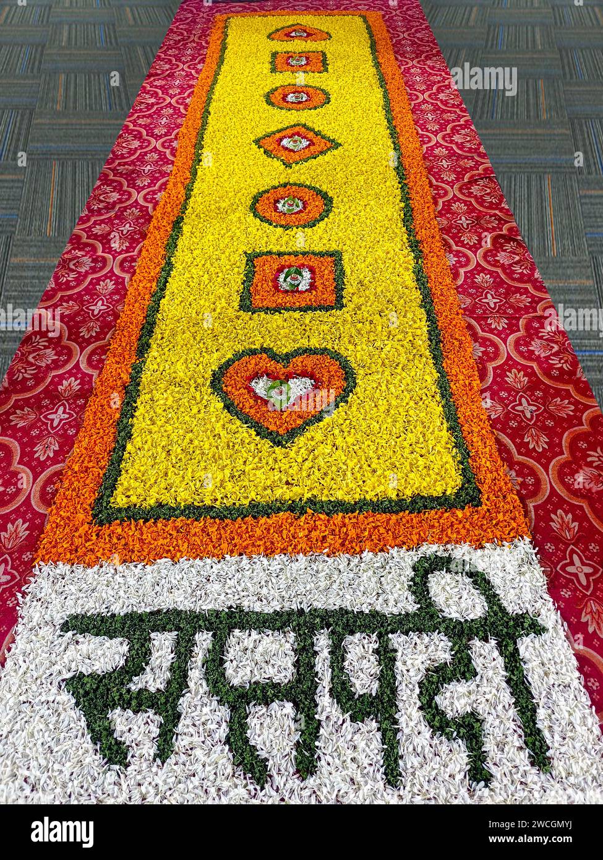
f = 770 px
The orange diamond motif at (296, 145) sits 3.3 m from the camera.
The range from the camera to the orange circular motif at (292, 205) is 3.0 m.
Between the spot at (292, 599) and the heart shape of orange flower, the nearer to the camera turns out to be the spot at (292, 599).
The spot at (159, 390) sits 2.5 m from the camera.
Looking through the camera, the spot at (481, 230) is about 2.9 m away.
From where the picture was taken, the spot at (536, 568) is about 2.1 m away.
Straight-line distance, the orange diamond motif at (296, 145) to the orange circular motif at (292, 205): 0.5 m.
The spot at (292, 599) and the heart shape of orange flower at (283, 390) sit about 0.7 m from each other.
